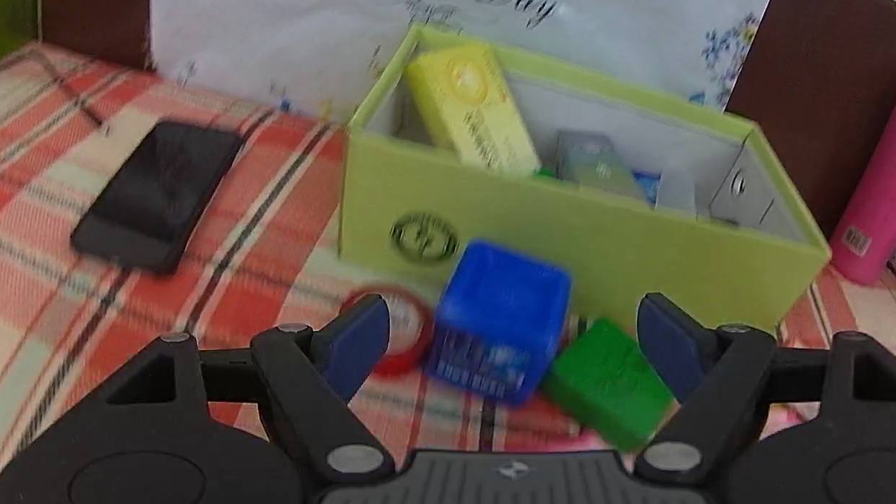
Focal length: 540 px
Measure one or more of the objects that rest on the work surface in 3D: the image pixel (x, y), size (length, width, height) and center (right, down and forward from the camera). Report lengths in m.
- blue cube: [500, 318]; [0.053, 0.049, 0.055]; [0.022, 0.040, 0.257] m

